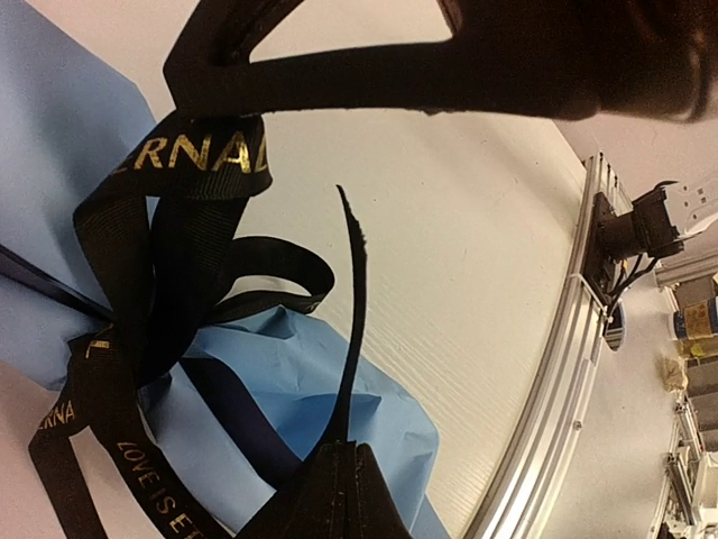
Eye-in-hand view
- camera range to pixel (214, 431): 129 mm.
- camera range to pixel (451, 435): 280 mm.
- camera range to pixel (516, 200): 410 mm.
